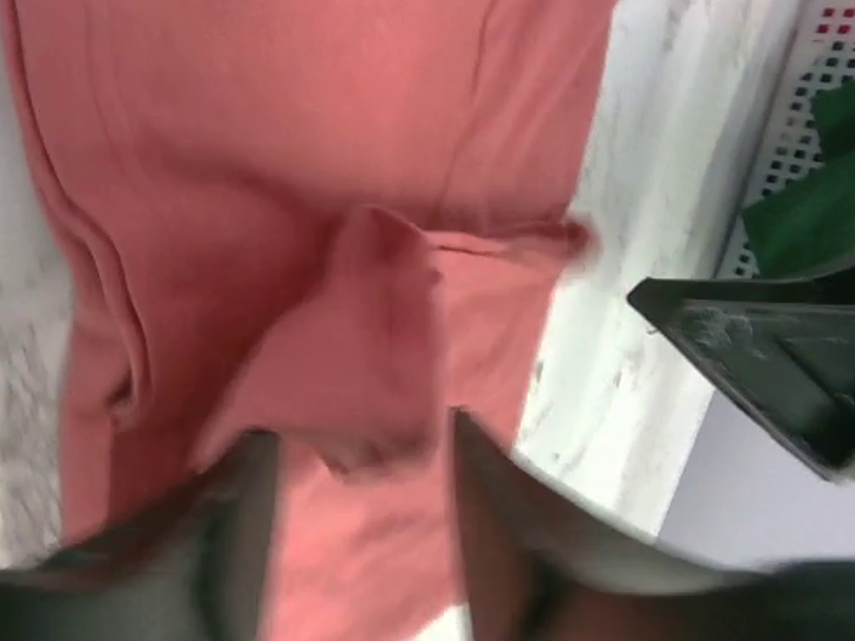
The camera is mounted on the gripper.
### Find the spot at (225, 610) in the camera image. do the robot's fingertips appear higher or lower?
higher

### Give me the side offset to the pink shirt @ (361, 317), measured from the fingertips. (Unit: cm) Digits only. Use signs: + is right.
-0.1

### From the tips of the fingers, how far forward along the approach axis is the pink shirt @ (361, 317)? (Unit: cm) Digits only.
5.5

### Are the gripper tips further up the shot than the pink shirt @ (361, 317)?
no

